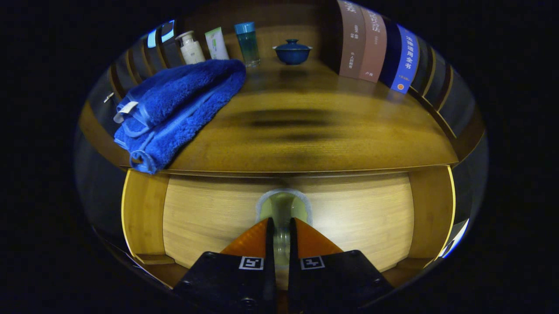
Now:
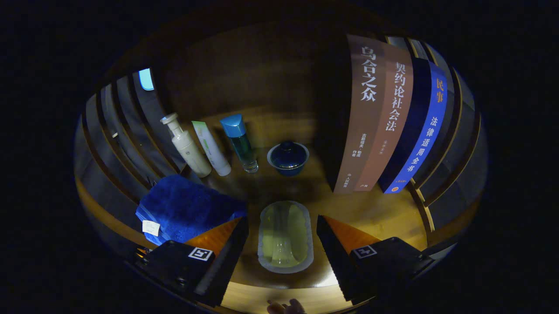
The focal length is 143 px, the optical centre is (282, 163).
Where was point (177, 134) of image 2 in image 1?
[187, 43]
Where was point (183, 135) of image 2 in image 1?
[193, 43]
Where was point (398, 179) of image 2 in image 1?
[400, 75]
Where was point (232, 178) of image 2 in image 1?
hidden
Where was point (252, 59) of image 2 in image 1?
out of view
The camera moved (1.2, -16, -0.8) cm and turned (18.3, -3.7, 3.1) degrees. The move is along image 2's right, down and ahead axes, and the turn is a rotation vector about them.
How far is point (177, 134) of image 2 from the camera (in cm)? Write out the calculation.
In image 1: (187, 43)
Lens distortion: too large to triangulate
Depth ≈ 23.4 cm
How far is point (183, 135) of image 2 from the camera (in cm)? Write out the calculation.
In image 1: (193, 43)
Lens distortion: too large to triangulate
Depth ≈ 24.4 cm
